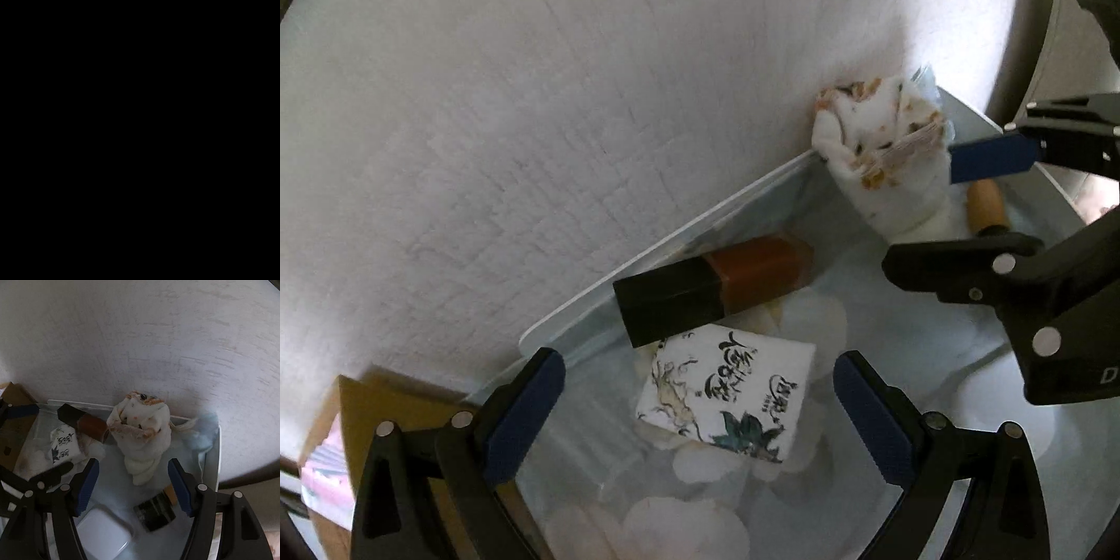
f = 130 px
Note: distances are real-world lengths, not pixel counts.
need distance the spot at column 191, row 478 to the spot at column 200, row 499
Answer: ~19 millimeters
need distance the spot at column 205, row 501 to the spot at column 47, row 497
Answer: ~94 millimeters
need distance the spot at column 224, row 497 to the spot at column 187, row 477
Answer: ~31 millimeters
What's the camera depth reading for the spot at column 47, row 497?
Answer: I'd estimate 56 millimeters.
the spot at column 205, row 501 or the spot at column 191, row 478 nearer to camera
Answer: It looks like the spot at column 205, row 501 is nearer.
